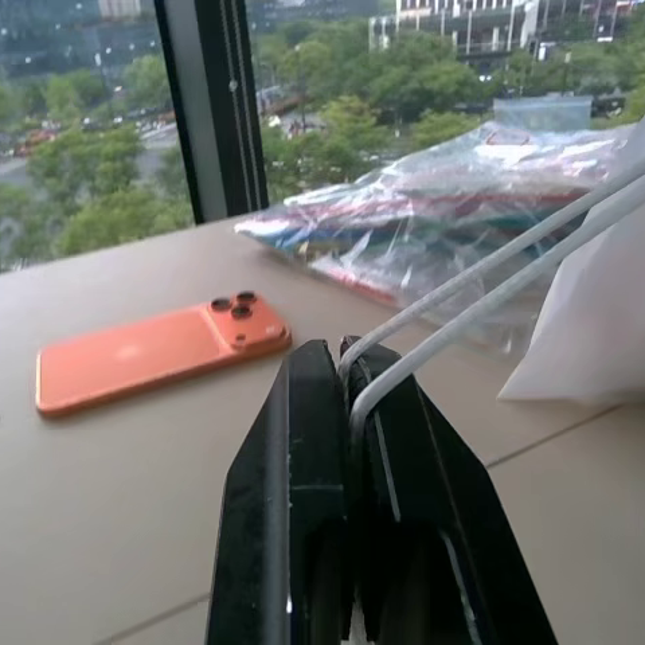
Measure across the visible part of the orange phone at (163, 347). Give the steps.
Real span ≈ 17.3 cm
Endpoints: (36, 385), (277, 314)
Span in the image = √((277 - 36)² + (385 - 314)²) = 251 px
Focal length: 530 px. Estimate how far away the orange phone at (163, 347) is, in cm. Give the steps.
Distance from the camera = focal length · real span / span in the image = 530 · 17.3 / 251 = 36.5 cm
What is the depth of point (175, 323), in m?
0.412
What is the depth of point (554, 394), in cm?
26.7
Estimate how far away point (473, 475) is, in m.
0.064
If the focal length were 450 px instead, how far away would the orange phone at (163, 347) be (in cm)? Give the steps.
Distance from the camera = focal length · real span / span in the image = 450 · 17.3 / 251 = 31.0 cm
